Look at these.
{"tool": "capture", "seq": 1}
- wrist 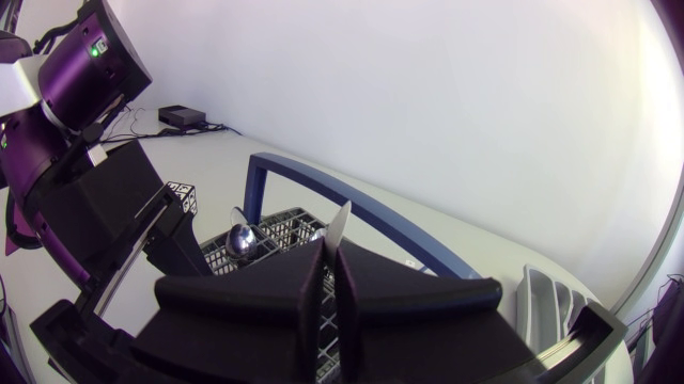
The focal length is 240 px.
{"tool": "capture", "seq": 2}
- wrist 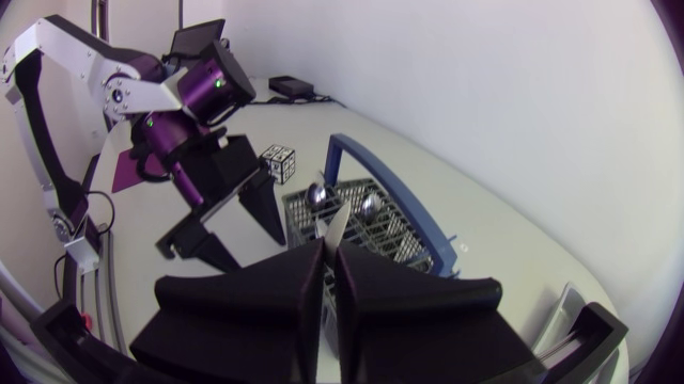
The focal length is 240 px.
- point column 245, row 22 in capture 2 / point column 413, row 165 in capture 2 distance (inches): 67
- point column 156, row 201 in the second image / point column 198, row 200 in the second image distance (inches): 15
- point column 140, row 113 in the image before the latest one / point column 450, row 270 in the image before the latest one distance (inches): 54
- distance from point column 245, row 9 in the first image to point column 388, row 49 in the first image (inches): 22
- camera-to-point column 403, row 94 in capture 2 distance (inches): 29
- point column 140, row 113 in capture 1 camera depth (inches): 36
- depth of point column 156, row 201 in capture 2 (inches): 18
